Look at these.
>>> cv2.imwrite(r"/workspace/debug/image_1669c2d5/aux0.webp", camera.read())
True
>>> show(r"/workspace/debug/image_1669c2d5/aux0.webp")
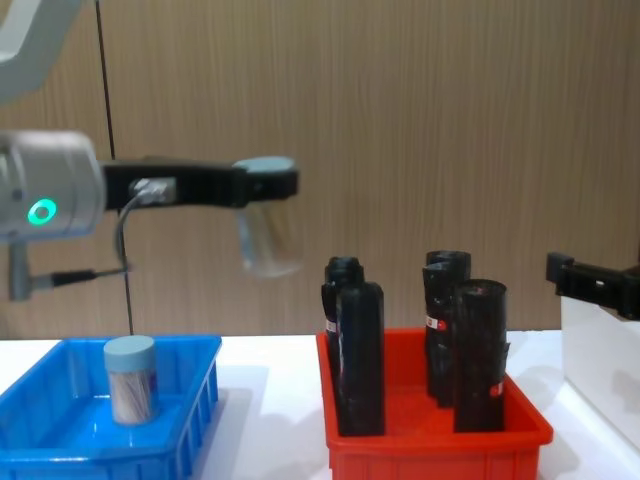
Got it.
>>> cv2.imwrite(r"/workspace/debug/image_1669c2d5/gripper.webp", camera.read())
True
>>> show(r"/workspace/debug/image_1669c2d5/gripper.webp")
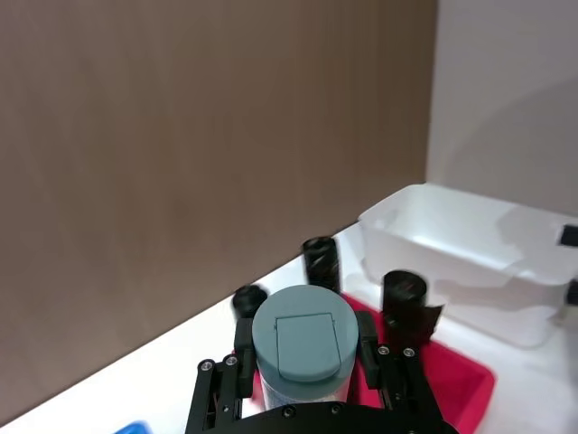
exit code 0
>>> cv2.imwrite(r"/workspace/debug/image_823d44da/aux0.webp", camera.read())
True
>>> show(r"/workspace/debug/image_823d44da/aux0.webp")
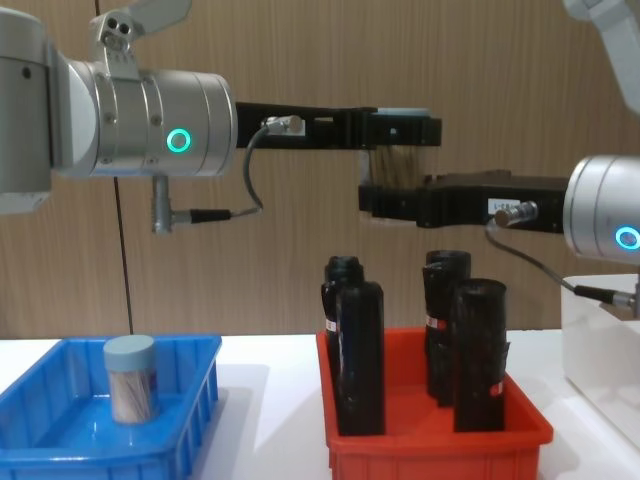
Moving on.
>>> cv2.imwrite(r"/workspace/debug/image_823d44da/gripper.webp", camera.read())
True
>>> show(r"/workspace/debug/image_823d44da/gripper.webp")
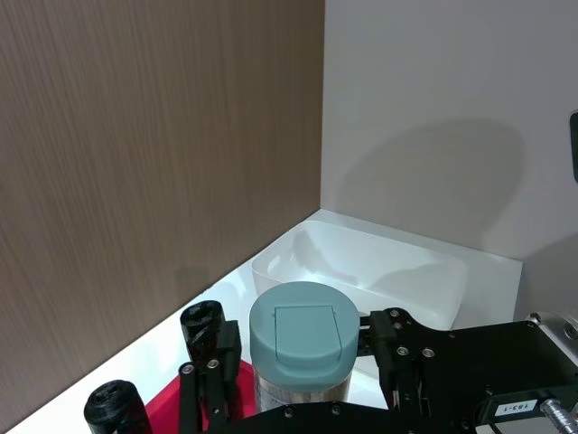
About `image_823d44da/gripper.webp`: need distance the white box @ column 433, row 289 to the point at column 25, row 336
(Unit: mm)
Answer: The distance is about 589 millimeters.
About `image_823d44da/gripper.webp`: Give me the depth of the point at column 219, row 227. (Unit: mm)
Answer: I'd say 671 millimeters.
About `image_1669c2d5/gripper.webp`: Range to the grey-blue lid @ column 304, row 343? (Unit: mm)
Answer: The depth is 164 millimeters.
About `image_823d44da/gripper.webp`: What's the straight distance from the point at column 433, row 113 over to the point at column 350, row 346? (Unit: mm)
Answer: Best guess: 678 millimeters.
